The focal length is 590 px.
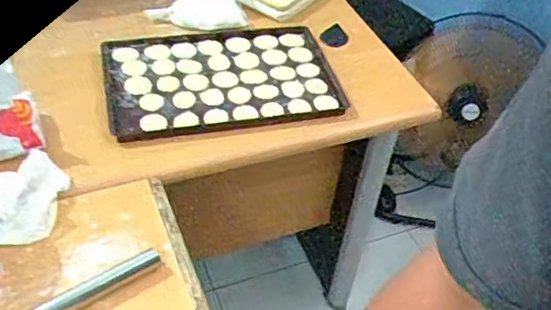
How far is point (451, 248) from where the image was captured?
35.3 centimetres

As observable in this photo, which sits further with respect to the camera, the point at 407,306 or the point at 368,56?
the point at 368,56

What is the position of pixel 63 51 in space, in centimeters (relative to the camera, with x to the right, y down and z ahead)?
(-37.4, -18.3, 103.5)

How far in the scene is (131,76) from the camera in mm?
955

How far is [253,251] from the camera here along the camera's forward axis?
4.820 ft

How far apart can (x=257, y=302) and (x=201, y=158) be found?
29.93 inches

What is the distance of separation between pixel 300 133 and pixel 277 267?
69.7 centimetres

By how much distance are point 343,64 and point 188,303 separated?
1.803ft

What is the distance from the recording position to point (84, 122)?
85.7cm

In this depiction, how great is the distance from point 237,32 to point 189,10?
9.7 centimetres

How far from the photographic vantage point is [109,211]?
2.509 ft

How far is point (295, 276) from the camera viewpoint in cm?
150.7

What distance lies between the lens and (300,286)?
4.953 feet

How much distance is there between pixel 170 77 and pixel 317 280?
774mm

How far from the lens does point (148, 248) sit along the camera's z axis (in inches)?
27.96

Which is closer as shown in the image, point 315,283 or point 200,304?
point 200,304

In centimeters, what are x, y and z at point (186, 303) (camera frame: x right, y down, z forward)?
(-10.3, 17.2, 68.0)

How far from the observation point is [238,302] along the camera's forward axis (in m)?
1.484

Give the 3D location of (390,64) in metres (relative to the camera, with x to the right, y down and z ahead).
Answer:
(0.218, -0.171, 1.113)

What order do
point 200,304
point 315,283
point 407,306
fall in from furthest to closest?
point 315,283, point 200,304, point 407,306

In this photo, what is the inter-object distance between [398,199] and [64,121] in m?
1.011

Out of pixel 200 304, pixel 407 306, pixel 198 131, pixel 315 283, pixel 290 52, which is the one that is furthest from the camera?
pixel 315 283

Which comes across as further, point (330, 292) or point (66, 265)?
point (330, 292)
